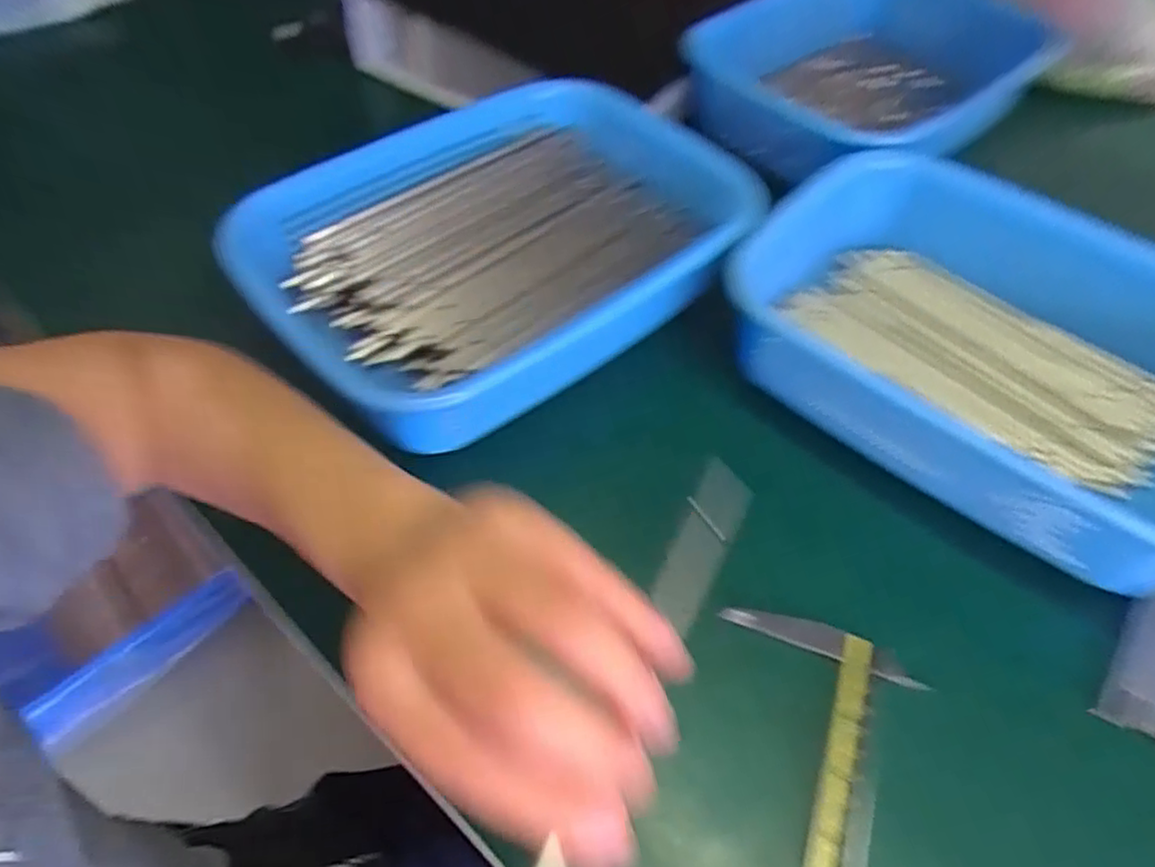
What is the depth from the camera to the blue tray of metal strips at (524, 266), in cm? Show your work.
Opposite edges: (301, 362), (694, 132)
Real span parallel to the image plane ≈ 27.9 cm
Span in the image = √((694 − 301)² + (362 − 132)²) = 455 px
Focal length ≈ 680 px
Distance = focal length × real span / span in the image = 680 × 27.9 / 455 = 41.7 cm
